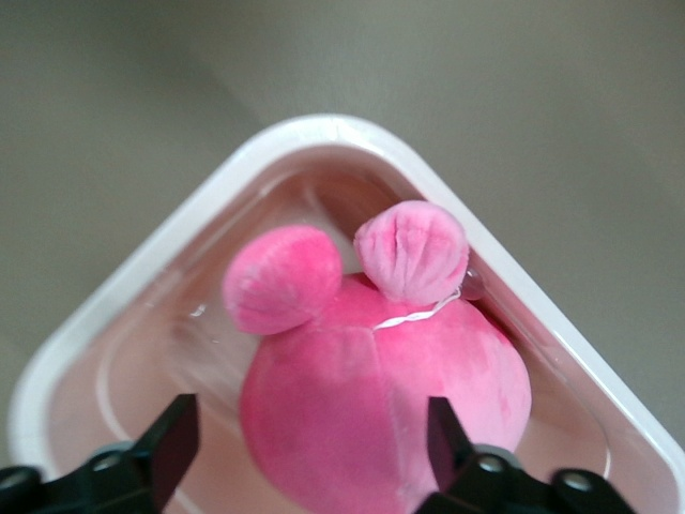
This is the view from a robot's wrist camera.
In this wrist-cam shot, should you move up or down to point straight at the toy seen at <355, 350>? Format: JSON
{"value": "up"}

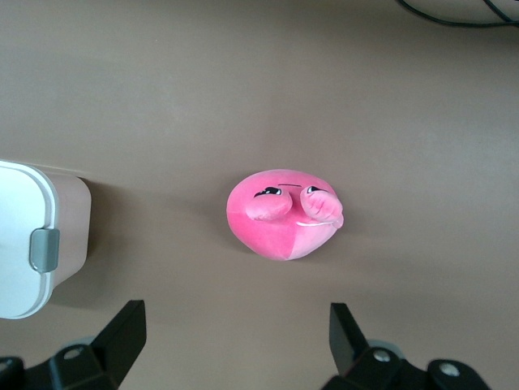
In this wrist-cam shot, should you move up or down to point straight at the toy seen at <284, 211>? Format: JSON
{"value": "up"}

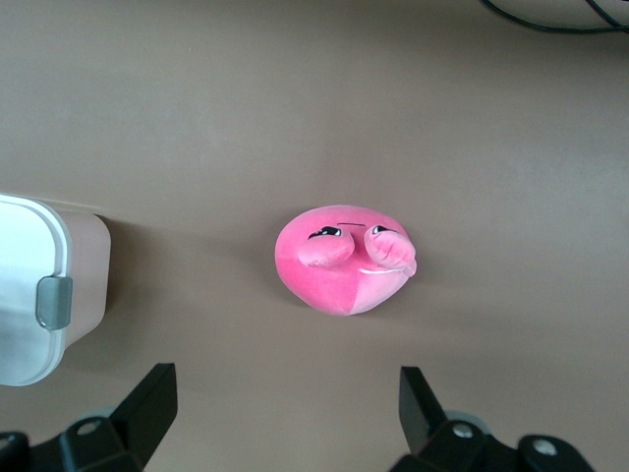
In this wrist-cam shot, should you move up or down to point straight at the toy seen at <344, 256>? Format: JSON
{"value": "up"}

